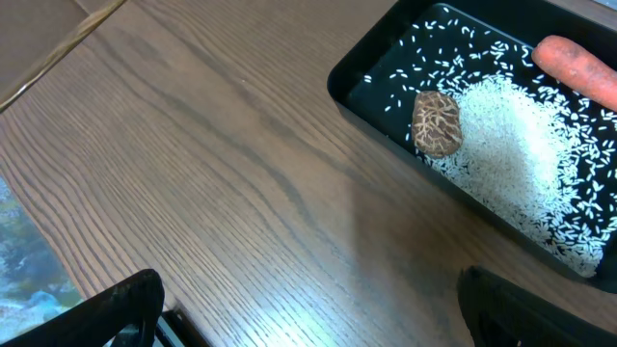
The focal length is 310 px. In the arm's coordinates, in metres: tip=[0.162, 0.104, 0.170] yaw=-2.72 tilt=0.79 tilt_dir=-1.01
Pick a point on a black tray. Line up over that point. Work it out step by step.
Black tray: pixel (387, 106)
Where the gripper would land: (339, 280)
Error right in the picture ≈ 0.050 m
Error up in the picture ≈ 0.160 m
Picture right, in the arm's axes = (cos(yaw), sin(yaw)) = (cos(-2.72), sin(-2.72)) = (-0.912, -0.409)
Picture up, in the arm's axes = (-sin(yaw), cos(yaw)) = (0.409, -0.912)
Move = error right × picture right + error up × picture up = 0.050 × (-0.912, -0.409) + 0.160 × (0.409, -0.912) = (0.020, -0.166) m
Goal = tip + move = (0.162, 0.104) + (0.020, -0.166) = (0.182, -0.062) m
Length of the move = √(0.020² + (-0.166)²) = 0.167 m
Already lined up (within 0.02 m)? 0.167 ≥ 0.02, so no
